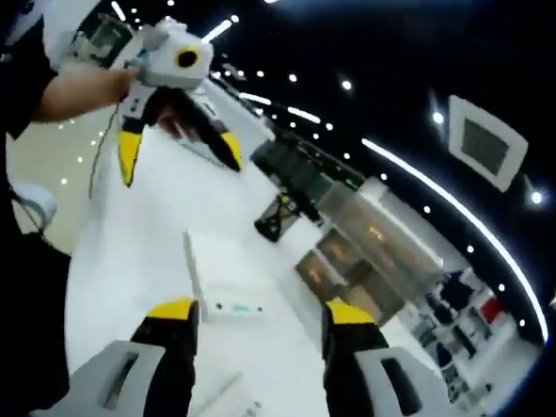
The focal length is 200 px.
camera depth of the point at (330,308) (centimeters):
9.9
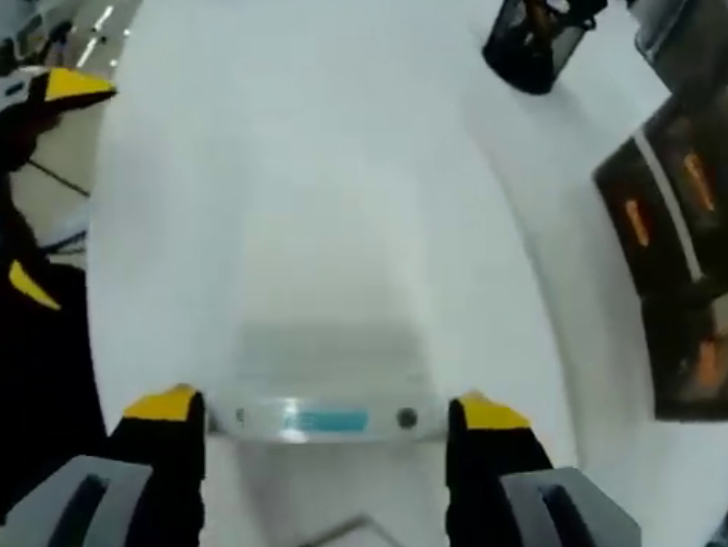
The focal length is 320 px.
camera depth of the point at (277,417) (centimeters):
10.5
